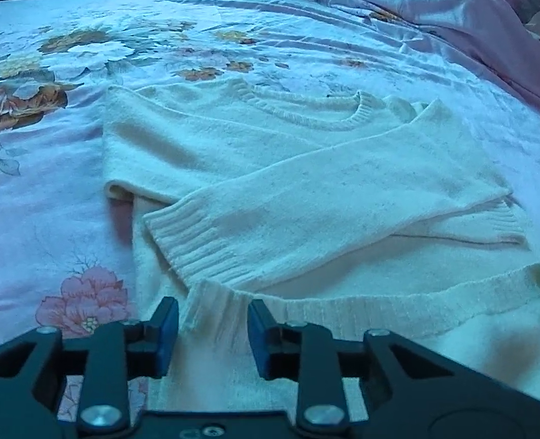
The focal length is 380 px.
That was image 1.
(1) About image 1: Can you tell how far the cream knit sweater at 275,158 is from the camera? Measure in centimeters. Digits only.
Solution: 30.8
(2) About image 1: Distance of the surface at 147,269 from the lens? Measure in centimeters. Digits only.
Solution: 20.4
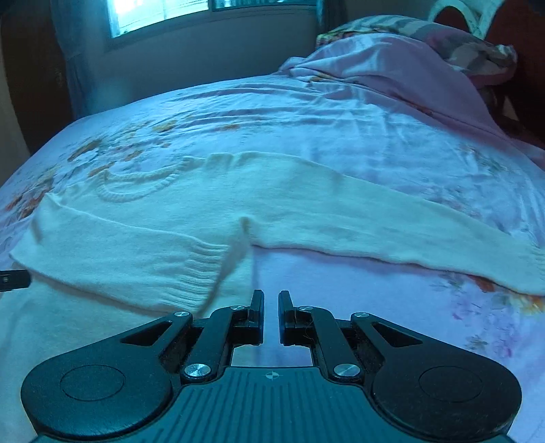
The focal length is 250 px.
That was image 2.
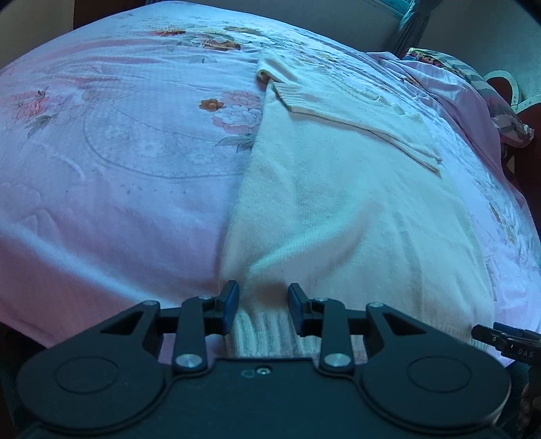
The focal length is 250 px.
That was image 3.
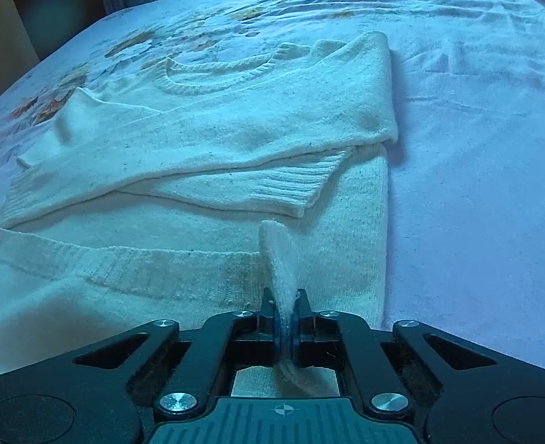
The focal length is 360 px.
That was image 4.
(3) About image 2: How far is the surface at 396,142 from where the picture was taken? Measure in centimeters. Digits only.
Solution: 38.1
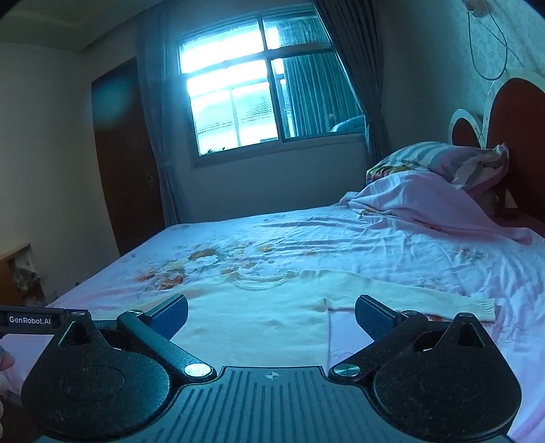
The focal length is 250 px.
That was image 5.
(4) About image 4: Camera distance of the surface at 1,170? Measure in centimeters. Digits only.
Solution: 39.6
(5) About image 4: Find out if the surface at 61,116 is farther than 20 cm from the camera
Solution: yes
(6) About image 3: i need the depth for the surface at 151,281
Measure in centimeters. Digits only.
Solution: 14.1
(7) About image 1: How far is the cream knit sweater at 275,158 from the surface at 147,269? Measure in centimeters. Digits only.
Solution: 15.0
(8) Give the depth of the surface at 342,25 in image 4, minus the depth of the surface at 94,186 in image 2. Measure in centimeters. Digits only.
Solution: 6.2
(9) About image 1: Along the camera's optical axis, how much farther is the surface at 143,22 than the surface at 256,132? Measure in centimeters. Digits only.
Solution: 27.9
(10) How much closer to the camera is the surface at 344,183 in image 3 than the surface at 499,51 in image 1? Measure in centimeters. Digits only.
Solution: 46.8
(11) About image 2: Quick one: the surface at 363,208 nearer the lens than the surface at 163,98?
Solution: yes
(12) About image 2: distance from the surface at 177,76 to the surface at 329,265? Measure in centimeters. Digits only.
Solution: 184.8
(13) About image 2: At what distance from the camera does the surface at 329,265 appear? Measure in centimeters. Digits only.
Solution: 21.1
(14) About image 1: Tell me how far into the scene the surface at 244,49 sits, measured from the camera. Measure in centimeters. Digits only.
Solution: 53.8
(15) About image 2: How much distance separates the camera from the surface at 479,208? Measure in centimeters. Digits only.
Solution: 25.5
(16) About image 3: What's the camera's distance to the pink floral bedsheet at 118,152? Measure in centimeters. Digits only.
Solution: 19.1
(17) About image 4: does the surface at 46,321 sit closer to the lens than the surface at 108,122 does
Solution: yes
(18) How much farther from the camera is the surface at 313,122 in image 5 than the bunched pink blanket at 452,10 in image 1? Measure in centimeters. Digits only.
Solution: 145.1
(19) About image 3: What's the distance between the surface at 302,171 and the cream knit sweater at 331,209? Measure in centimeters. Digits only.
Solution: 4.9
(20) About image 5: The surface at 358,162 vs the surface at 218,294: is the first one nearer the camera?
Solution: no
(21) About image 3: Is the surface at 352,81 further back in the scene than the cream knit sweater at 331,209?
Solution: yes
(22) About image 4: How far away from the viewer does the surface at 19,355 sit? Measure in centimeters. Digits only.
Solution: 15.4
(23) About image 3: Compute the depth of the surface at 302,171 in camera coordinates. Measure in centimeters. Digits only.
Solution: 23.7
